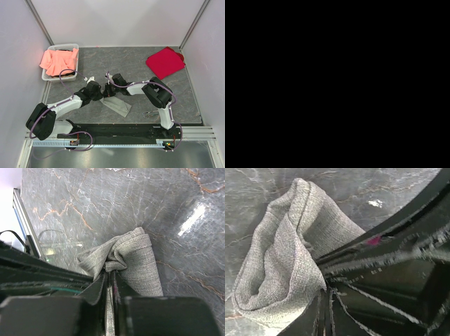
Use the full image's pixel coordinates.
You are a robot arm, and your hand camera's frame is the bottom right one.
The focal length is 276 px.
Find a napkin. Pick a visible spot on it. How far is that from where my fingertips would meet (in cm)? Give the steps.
Where the fingertips would meet: at (325, 297), depth: about 14.9 cm
Napkin: at (279, 269), depth: about 15.4 cm
Forward = object depth - fingertip depth = 15.4 - 14.9 = 0.5 cm
Right of the fingertips: about -2.6 cm
Down from the fingertips: about -1.5 cm
Distance = sqrt(forward^2 + right^2 + down^2) = sqrt(0.5^2 + (-2.6)^2 + (-1.5)^2) = 3.0 cm
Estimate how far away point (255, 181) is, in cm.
15.6
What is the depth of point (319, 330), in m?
0.094
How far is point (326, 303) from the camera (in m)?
0.124
